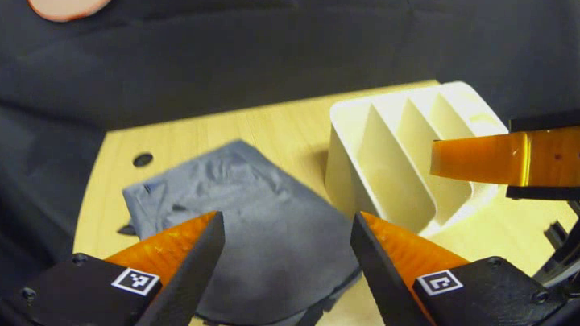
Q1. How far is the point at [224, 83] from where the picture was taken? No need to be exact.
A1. 58 centimeters

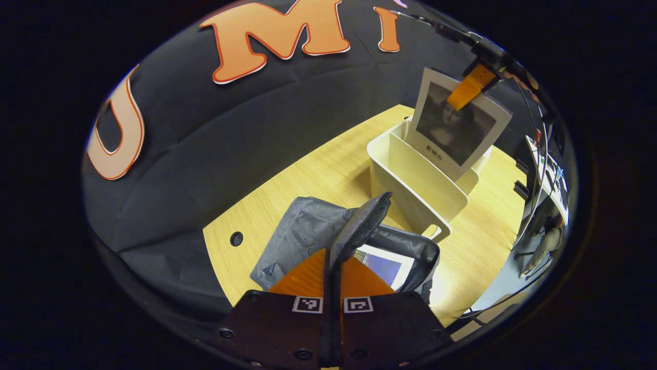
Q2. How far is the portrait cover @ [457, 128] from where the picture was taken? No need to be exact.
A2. 21 centimeters

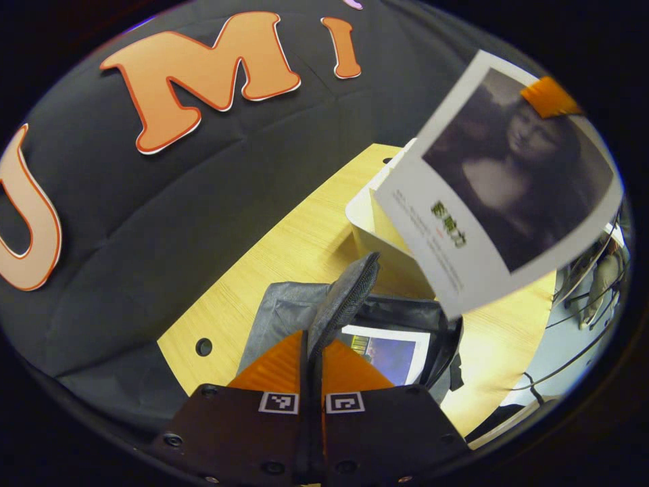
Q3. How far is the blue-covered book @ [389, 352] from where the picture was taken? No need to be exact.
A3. 31 centimeters

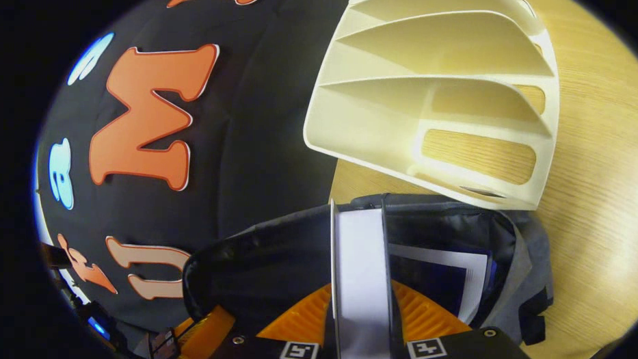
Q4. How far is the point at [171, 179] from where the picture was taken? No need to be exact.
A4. 41 centimeters

